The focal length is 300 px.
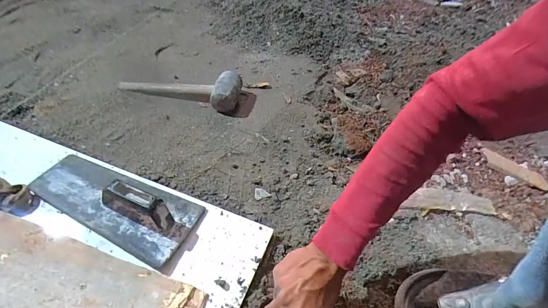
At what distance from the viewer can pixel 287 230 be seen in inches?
20.54

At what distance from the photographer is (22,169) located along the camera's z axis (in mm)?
559

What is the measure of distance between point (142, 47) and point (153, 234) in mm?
621

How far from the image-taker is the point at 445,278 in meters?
0.458

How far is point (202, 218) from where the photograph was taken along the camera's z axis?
505mm

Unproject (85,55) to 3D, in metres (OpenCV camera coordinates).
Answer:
(-0.531, -0.279, 0.859)

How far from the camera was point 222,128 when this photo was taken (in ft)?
2.214

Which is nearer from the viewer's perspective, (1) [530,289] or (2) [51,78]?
(1) [530,289]

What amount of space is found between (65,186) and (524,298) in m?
0.655

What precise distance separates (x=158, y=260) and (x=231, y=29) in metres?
0.744

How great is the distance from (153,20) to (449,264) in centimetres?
111.9

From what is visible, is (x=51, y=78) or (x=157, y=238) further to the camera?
(x=51, y=78)

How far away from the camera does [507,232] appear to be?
0.554 m

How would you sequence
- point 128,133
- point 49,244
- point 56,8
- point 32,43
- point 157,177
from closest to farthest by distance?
1. point 49,244
2. point 157,177
3. point 128,133
4. point 32,43
5. point 56,8

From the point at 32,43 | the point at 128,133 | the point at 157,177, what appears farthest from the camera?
the point at 32,43

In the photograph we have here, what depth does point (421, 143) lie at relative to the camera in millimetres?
346

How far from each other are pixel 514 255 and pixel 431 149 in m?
0.339

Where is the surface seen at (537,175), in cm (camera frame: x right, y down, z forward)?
(55.4, 4.5, 64.1)

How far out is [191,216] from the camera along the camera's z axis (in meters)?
0.503

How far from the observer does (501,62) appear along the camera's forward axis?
291mm

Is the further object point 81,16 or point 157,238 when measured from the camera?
point 81,16

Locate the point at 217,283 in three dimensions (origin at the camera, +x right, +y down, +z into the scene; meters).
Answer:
(-0.082, 0.187, 0.440)

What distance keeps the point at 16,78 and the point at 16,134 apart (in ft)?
0.863
